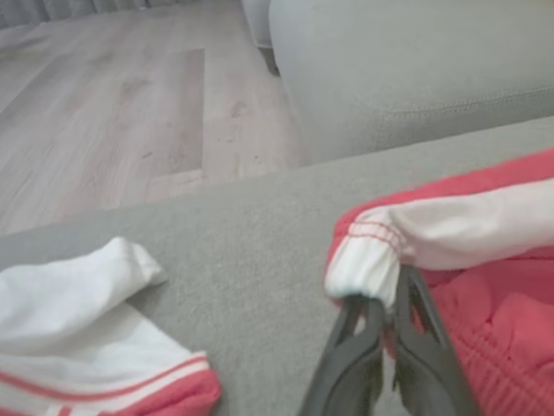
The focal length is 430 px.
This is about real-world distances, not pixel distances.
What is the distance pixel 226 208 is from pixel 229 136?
1058 mm

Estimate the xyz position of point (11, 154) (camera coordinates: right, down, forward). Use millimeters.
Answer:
(-761, -151, 1481)

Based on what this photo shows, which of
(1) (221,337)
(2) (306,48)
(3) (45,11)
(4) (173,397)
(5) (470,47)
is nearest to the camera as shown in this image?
(4) (173,397)

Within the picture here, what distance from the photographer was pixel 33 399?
0.178m

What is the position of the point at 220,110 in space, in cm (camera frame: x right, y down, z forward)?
(-17.4, -31.6, 152.9)

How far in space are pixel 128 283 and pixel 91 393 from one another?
6.2cm

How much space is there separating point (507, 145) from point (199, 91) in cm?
150.4

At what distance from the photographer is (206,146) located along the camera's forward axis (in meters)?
1.318

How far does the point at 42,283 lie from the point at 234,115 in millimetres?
1279

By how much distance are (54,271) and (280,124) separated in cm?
116.6

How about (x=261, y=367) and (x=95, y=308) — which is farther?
(x=95, y=308)

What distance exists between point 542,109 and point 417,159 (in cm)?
30.6

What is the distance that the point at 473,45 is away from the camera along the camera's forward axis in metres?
0.586

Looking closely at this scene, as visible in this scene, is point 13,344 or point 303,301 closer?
point 13,344

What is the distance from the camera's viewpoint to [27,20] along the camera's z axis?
329.7 centimetres

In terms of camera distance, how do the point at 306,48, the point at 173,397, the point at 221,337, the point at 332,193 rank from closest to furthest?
the point at 173,397 < the point at 221,337 < the point at 332,193 < the point at 306,48

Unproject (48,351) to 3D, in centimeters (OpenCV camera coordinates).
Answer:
(-9.5, 6.1, 20.4)

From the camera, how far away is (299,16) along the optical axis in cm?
99.6

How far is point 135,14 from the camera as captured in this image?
123.84 inches

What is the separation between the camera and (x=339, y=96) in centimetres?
61.2

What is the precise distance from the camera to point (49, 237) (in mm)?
334

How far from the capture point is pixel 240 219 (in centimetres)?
29.9

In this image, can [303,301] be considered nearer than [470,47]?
Yes
